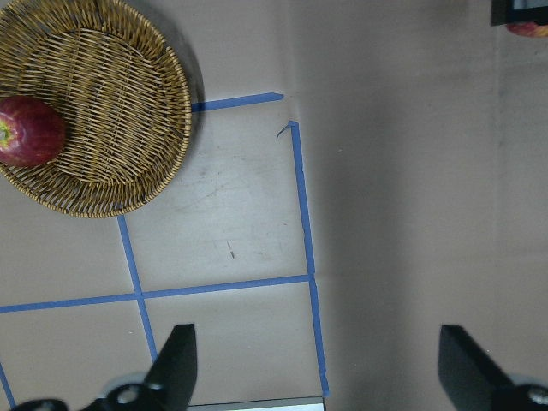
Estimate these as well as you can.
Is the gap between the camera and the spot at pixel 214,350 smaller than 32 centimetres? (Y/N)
N.
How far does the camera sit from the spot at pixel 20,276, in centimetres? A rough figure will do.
54 centimetres.
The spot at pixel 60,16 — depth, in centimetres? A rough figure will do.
43 centimetres.
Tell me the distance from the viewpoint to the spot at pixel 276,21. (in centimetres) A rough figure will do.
45 centimetres.
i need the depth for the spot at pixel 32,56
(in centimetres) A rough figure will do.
45 centimetres.
